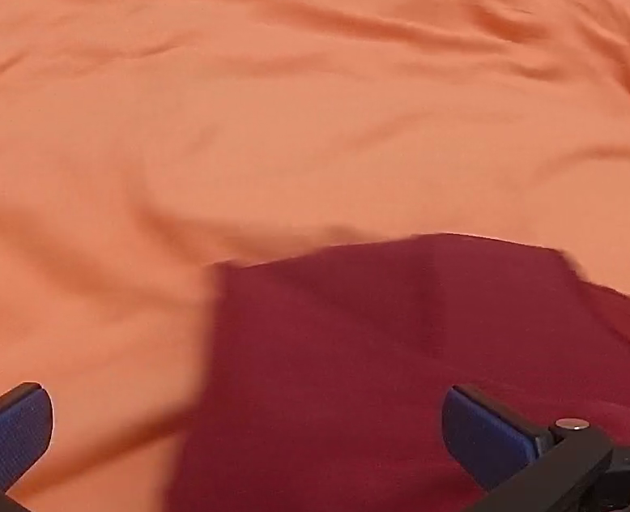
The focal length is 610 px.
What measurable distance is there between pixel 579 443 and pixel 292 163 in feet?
1.112

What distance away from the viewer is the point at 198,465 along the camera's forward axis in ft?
0.669

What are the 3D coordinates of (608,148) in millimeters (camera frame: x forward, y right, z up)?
(565, 304, 107)

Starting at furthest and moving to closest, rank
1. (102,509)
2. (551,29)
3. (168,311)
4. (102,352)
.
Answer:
(551,29) > (168,311) > (102,352) > (102,509)

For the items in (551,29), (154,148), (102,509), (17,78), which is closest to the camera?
(102,509)

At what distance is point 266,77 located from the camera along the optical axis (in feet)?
1.787

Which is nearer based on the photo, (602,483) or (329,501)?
(602,483)

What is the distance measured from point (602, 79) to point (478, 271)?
1.652ft

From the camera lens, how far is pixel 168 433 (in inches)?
9.23

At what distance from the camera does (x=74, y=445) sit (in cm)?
20.5

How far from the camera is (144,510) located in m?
0.200

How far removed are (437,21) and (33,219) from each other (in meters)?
0.574

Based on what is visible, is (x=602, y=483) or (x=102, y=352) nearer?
(x=602, y=483)

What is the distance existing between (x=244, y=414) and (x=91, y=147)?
0.762ft

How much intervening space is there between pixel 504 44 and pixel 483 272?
0.481m

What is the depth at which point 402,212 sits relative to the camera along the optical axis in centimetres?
38.5

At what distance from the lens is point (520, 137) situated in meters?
0.532

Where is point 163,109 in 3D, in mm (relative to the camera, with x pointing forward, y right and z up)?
(454, -117, 114)

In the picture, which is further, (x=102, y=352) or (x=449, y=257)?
(x=449, y=257)

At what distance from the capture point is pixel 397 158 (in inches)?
17.83

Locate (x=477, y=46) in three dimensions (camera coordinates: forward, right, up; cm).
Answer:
(68.8, 20.1, 25.1)

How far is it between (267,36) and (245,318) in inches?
17.49

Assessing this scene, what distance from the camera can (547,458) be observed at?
0.087m
